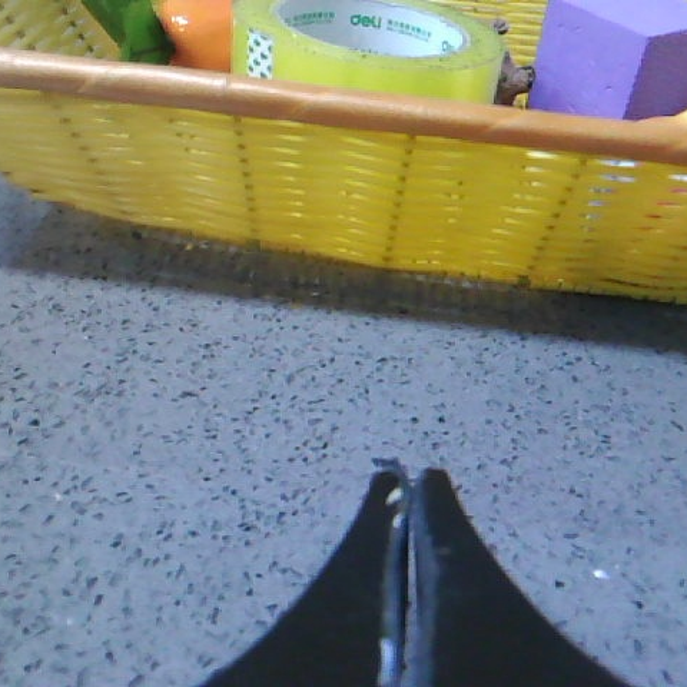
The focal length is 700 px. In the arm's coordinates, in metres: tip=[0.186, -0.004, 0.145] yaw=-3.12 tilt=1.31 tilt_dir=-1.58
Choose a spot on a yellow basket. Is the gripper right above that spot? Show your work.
Yellow basket: pixel (394, 182)
Spot straight below the gripper: (391, 657)
Error right in the picture: about -0.005 m
Error up in the picture: about 0.104 m
Picture right, in the arm's axes = (cos(yaw), sin(yaw)) = (cos(-3.12), sin(-3.12)) = (-1.000, -0.022)
Picture up, in the arm's axes = (-sin(yaw), cos(yaw)) = (0.022, -1.000)
Move = error right * picture right + error up * picture up = -0.005 * (-1.000, -0.022) + 0.104 * (0.022, -1.000) = (0.007, -0.104) m
New position = tip + move = (0.186, -0.004) + (0.007, -0.104) = (0.193, -0.108) m
Length of the move = sqrt(0.007^2 + (-0.104)^2) = 0.104 m
Lined up (within 0.02 m)? 0.104 >= 0.02, so no
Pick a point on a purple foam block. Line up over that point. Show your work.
Purple foam block: pixel (616, 57)
Spot straight below the gripper: (391, 657)
Error right in the picture: about 0.094 m
Error up in the picture: about 0.247 m
Picture right, in the arm's axes = (cos(yaw), sin(yaw)) = (cos(-3.12), sin(-3.12)) = (-1.000, -0.022)
Picture up, in the arm's axes = (-sin(yaw), cos(yaw)) = (0.022, -1.000)
Move = error right * picture right + error up * picture up = 0.094 * (-1.000, -0.022) + 0.247 * (0.022, -1.000) = (-0.089, -0.249) m
New position = tip + move = (0.186, -0.004) + (-0.089, -0.249) = (0.097, -0.253) m
Length of the move = sqrt((-0.089)^2 + (-0.249)^2) = 0.264 m
Already lined up (within 0.02 m)? 0.264 >= 0.02, so no
